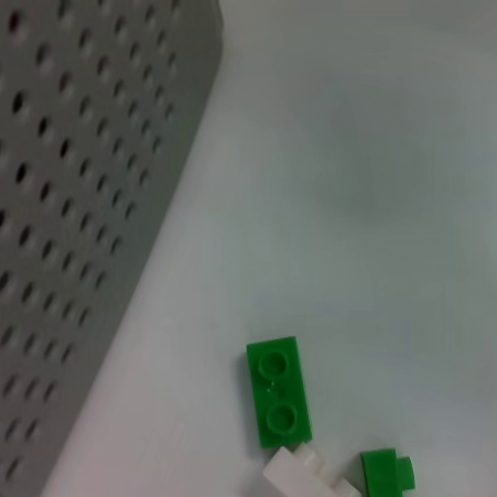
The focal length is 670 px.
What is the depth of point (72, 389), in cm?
19.5
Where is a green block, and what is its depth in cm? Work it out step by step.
Position in the image: (273, 360)
Opposite edges: (269, 341), (286, 444)
Size in the image = √((286 − 269)² + (444 − 341)²) = 104 px
Actual size ≈ 3.2 cm
Distance from the camera = focal length × actual size / size in the image = 670 × 3.2 / 104 = 20.6 cm
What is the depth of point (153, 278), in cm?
22.6
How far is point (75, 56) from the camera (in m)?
0.139
